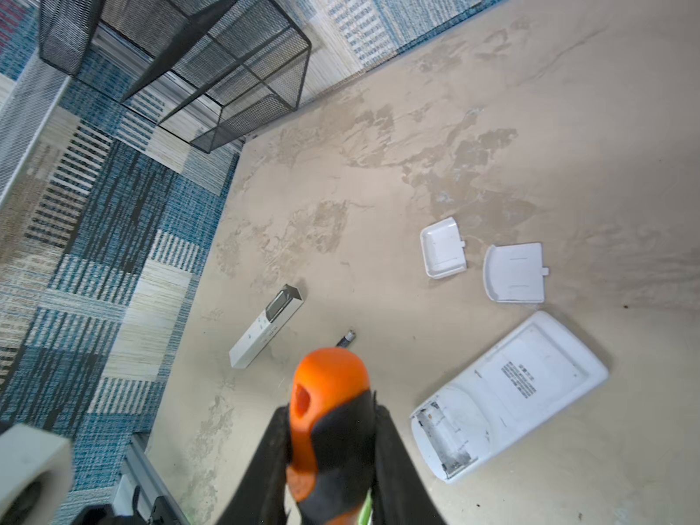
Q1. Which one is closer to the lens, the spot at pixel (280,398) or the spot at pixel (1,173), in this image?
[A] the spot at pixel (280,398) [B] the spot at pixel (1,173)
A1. A

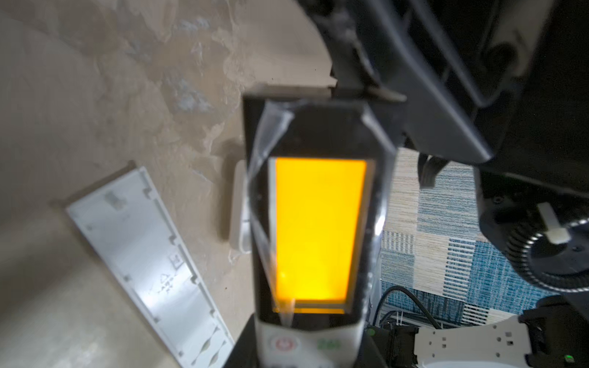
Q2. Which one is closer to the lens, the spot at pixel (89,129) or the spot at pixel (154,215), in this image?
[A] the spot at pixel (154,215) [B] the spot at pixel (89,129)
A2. B

